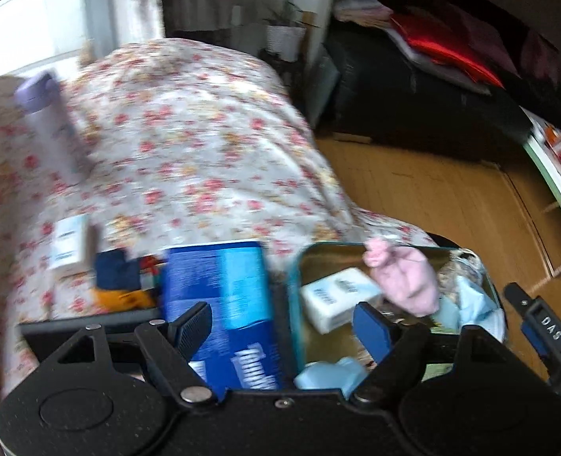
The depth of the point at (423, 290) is 28.6 centimetres.
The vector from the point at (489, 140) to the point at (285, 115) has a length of 104.6 centimetres.
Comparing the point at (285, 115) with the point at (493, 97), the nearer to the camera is the point at (285, 115).
